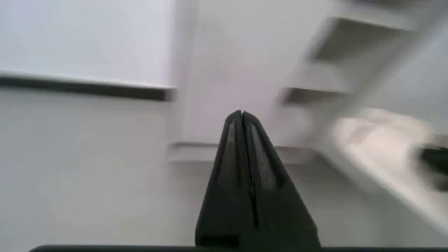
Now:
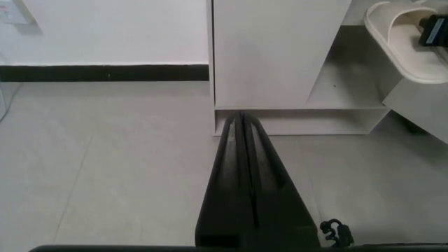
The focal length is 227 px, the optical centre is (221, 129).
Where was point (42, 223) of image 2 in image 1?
out of view
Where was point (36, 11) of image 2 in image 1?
out of view
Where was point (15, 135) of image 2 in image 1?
out of view
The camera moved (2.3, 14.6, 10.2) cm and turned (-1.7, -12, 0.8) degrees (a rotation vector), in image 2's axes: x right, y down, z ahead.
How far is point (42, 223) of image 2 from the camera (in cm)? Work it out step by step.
Same point in image 1: out of view, so can't triangulate
Depth: about 60.3 cm
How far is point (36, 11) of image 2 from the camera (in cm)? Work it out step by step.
Same point in image 1: out of view, so can't triangulate
Depth: about 70.0 cm
